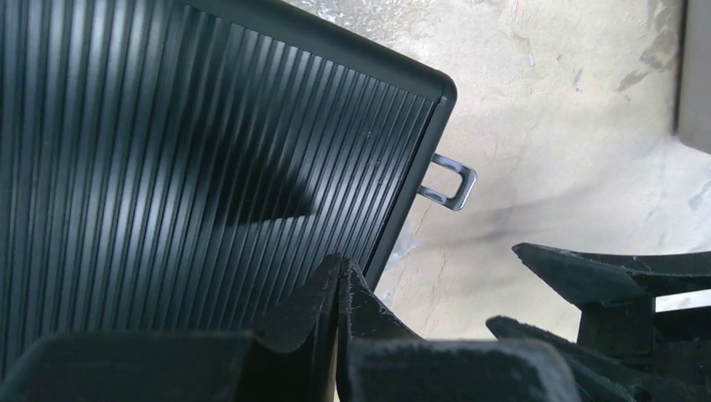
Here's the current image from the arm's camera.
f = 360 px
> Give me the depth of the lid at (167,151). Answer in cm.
13.3 cm
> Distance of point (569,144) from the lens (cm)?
30.9 cm
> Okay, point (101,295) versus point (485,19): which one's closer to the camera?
point (101,295)
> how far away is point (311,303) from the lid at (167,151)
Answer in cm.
8.5 cm
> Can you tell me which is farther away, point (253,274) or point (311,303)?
point (253,274)
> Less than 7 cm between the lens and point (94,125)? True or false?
false
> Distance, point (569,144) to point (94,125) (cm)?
33.1 cm
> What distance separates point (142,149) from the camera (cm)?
13.0 cm
